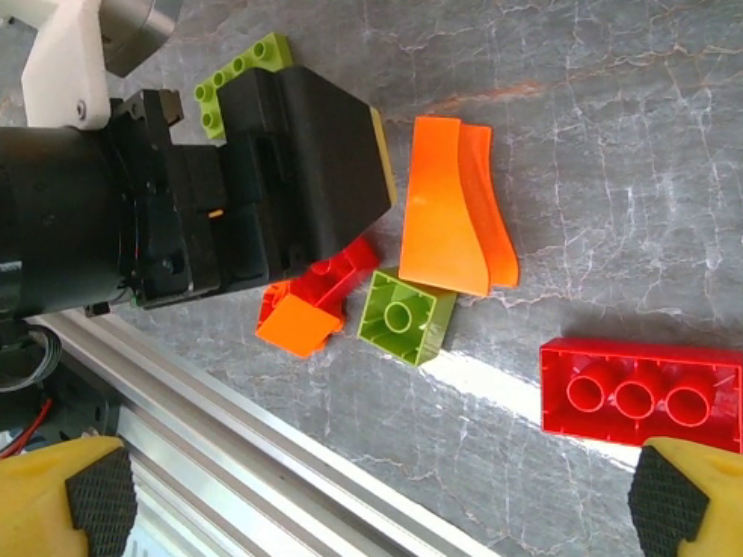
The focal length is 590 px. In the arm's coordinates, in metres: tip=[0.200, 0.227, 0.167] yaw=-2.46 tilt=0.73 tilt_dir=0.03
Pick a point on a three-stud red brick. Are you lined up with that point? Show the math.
Three-stud red brick: at (644, 391)
Where the gripper would land, going straight down: (620, 325)
Offset right in the picture ≈ 0.012 m
Offset up in the picture ≈ -0.019 m
Picture right, in the arm's axes = (cos(yaw), sin(yaw)) = (cos(-2.46), sin(-2.46)) = (-0.777, -0.630)
Picture up, in the arm's axes = (-sin(yaw), cos(yaw)) = (0.630, -0.777)
Move = offset right · picture right + offset up · picture up = 0.012 · (-0.777, -0.630) + (-0.019) · (0.630, -0.777) = (-0.021, 0.007) m
New position = tip + move = (0.200, 0.227) + (-0.021, 0.007) = (0.179, 0.234) m
Length of the move = √((-0.021)² + 0.007²) = 0.022 m
Lined up (within 0.02 m)? 0.022 ≥ 0.02, so no
